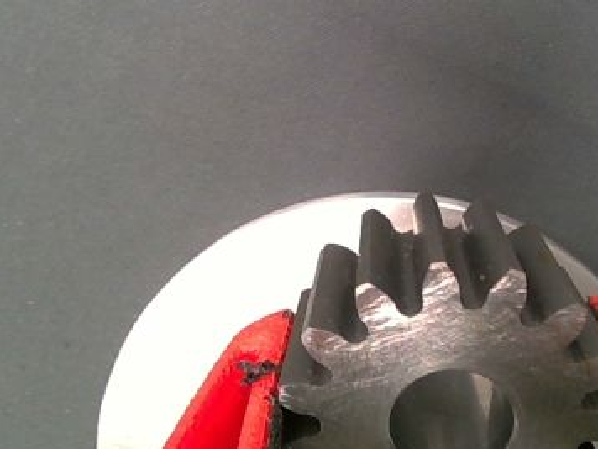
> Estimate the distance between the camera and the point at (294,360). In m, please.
0.081 m
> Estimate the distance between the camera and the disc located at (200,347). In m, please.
0.155 m
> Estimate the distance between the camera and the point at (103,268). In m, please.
0.161 m
